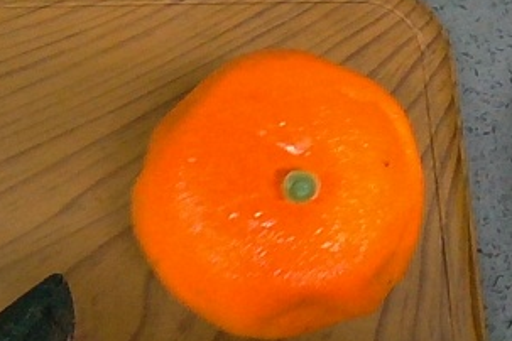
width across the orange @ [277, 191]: 6.9 cm.
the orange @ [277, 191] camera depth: 15.0 cm.
